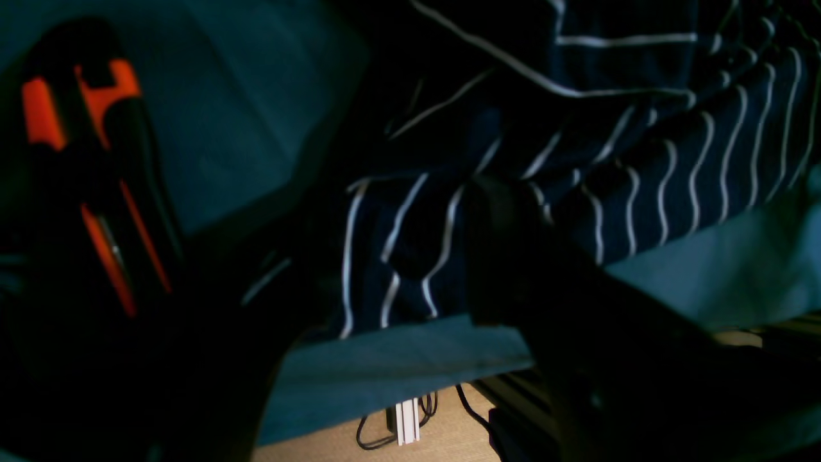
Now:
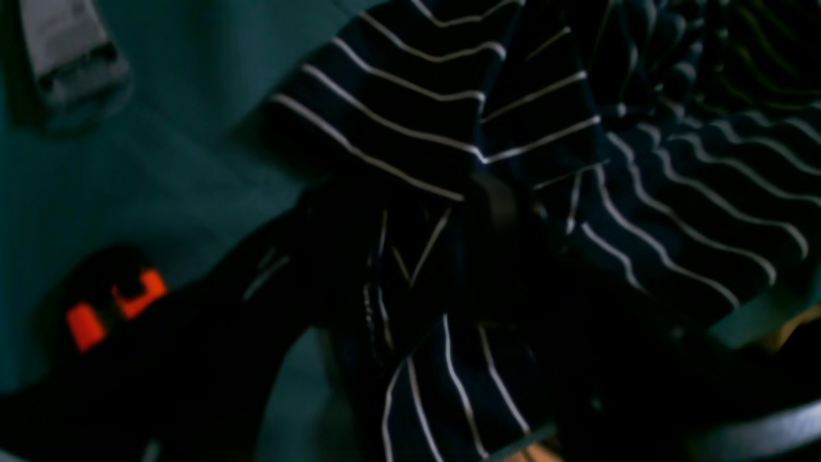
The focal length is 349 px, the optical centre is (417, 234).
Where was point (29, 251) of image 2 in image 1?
out of view
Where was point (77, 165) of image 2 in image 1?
out of view
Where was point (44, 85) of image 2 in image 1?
out of view
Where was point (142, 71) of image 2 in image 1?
out of view
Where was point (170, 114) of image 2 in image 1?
out of view
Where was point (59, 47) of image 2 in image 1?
out of view
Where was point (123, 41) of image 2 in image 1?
out of view
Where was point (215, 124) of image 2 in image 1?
out of view
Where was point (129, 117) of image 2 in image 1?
out of view
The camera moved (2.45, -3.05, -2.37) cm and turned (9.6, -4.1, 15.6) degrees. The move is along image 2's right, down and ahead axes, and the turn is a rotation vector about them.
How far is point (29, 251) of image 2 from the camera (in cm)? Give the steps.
Same point in image 1: out of view, so can't triangulate
Depth by eye ≈ 17.6 cm
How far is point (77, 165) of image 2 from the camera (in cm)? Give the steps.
Same point in image 1: out of view, so can't triangulate
Depth by eye ≈ 18.9 cm
